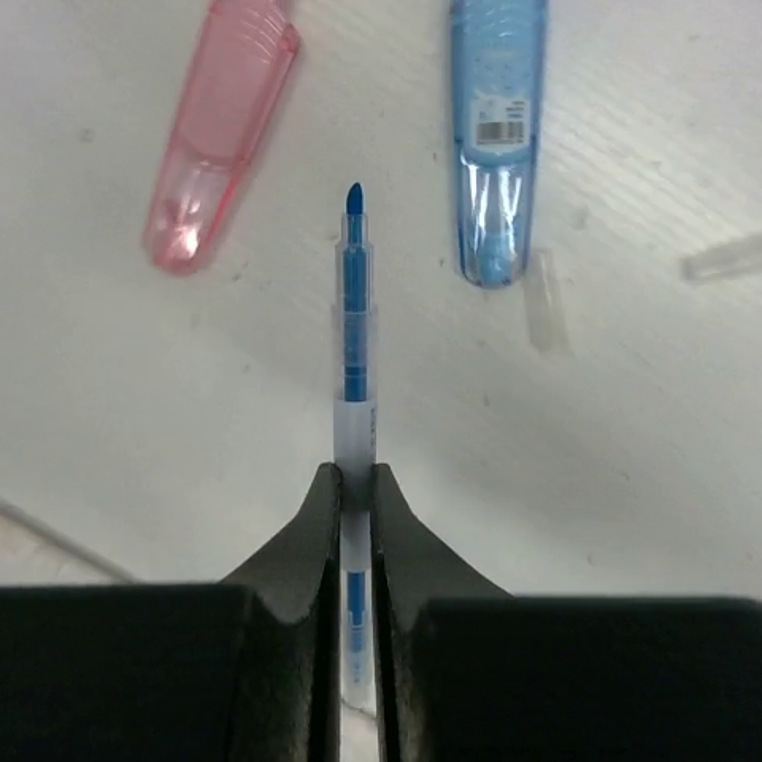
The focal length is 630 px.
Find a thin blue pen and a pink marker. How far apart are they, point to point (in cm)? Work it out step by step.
Thin blue pen: pixel (356, 316), depth: about 12.7 cm
Pink marker: pixel (218, 137), depth: about 18.5 cm
Gap across the image: about 7.3 cm
Depth gap = 18.5 - 12.7 = 5.8 cm
Straight-line distance = sqrt(gap across the image^2 + depth gap^2) = sqrt(7.3^2 + 5.8^2) = 9.3 cm
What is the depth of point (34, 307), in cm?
21.9
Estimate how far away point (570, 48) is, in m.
0.18
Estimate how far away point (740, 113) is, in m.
0.18
